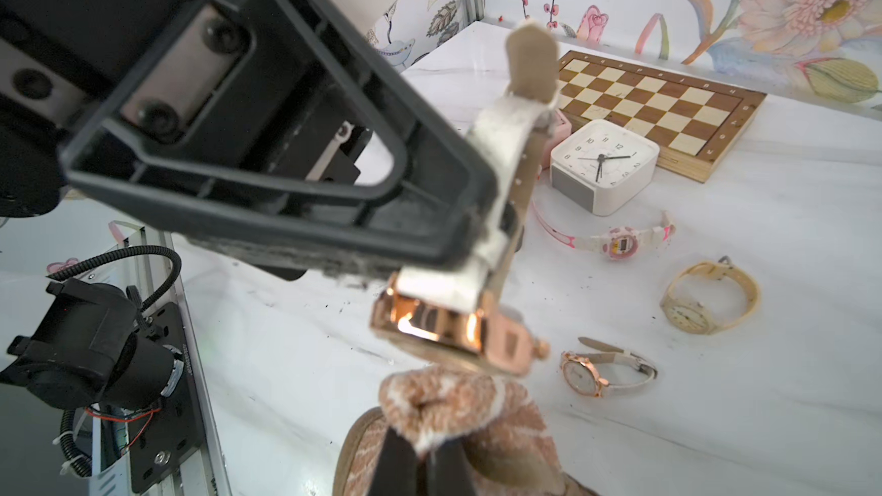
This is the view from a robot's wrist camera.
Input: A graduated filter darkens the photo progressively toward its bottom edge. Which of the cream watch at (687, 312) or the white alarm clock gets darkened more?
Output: the cream watch
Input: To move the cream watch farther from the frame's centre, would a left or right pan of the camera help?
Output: left
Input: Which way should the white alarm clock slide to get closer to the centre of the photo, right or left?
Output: left
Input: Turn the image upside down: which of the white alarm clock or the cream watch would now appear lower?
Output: the white alarm clock
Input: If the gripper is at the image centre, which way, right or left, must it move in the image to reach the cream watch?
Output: right
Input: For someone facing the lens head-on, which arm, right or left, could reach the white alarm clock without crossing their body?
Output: left
